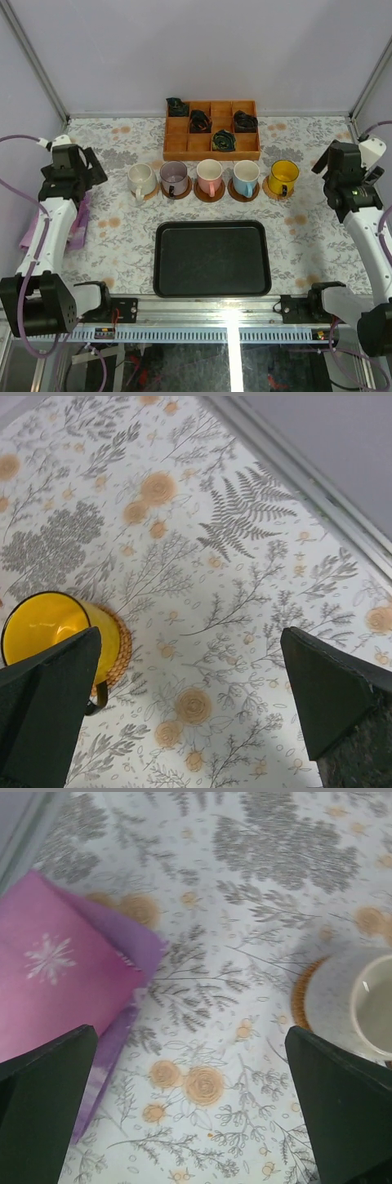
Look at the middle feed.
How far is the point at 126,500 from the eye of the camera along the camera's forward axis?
40.5 cm

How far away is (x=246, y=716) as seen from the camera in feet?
1.106

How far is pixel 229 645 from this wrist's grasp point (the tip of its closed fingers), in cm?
21.2

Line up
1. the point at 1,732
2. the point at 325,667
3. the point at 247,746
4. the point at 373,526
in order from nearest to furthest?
the point at 1,732 → the point at 325,667 → the point at 247,746 → the point at 373,526

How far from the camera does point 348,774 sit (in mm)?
87

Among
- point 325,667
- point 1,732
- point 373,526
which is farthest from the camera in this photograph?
point 373,526

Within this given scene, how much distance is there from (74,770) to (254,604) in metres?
0.270

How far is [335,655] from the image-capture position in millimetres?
104

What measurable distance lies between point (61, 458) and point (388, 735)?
1.553ft

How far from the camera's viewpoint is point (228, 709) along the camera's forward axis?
341mm

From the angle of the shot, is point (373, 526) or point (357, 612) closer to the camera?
point (357, 612)

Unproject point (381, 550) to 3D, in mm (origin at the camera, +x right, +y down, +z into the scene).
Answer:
(212, -47, 366)

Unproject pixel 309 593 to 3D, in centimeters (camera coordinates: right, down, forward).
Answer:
(12.6, 0.2, 35.6)

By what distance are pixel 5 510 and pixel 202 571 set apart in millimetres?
280

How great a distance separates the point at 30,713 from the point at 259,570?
1.021ft

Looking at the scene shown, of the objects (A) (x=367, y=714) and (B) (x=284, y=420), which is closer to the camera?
(A) (x=367, y=714)

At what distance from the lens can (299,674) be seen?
4.98 inches

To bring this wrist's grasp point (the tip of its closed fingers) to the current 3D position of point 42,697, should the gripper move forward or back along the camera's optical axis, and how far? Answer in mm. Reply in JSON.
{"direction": "back", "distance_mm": 57}

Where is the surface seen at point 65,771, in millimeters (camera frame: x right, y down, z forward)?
(-45, 62, 109)

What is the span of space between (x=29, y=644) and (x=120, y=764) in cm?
16.1

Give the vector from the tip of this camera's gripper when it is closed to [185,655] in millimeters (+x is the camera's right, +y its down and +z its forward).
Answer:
(-9, 50, 208)

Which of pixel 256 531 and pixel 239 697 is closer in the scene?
pixel 239 697

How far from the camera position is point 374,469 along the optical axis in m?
0.335

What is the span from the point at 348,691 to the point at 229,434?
39.5cm

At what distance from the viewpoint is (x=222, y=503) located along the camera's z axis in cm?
39.0

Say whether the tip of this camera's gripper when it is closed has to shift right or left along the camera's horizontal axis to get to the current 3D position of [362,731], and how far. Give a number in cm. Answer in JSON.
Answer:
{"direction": "right", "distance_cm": 4.4}

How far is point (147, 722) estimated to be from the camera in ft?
1.138
